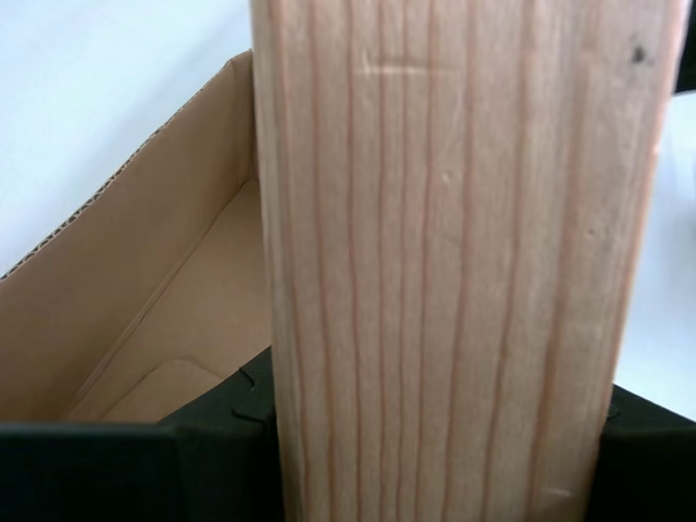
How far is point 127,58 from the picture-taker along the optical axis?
1.105 feet

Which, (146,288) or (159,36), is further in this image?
(159,36)

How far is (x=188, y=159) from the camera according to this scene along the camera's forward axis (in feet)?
0.704

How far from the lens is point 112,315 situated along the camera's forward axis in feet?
0.704

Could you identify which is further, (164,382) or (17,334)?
(164,382)

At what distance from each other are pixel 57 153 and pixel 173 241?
12.2 cm

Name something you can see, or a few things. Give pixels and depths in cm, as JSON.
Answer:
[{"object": "block", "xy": [456, 273], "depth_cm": 5.4}, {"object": "box wall", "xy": [143, 273], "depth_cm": 22.4}]

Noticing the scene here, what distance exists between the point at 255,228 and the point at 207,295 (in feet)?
0.184

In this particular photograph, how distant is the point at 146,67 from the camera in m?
0.335

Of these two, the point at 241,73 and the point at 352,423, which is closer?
the point at 352,423

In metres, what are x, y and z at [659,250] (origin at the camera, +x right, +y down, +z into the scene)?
(0.267, -0.012, 0.371)

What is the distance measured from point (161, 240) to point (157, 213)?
2.2 cm

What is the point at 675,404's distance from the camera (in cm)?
29.7

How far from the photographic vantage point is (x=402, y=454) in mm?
61

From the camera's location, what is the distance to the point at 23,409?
7.17 inches

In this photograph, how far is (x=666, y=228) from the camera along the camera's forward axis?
0.385 meters

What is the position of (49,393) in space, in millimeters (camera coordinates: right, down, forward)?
(-140, 59, 194)

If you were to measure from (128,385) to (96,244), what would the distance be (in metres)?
0.088
